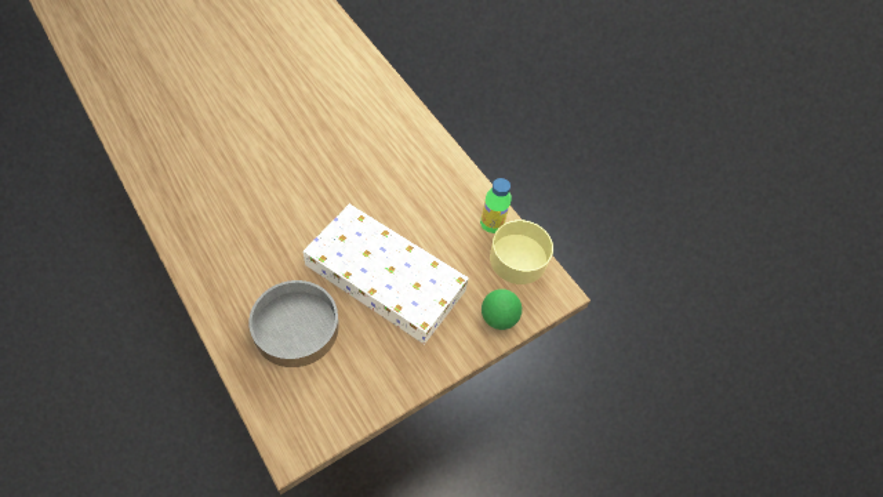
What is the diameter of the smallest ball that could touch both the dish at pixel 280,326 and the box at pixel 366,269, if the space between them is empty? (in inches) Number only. 1.2
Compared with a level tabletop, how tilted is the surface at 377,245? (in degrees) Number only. 0
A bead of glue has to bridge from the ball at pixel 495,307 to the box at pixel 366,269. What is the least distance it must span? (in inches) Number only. 1.6
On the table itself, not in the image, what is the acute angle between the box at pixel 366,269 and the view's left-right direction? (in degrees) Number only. 34
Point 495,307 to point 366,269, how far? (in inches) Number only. 8.7
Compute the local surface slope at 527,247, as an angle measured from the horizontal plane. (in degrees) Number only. 1
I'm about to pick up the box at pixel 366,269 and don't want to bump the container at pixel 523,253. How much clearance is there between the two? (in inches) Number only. 2.6
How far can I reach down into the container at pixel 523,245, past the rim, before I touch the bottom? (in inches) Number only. 1.6
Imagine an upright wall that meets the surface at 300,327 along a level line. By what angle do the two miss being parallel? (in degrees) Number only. 90
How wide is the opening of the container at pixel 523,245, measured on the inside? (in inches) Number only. 4.0
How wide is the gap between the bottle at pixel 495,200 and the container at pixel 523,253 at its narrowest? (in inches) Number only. 0.5
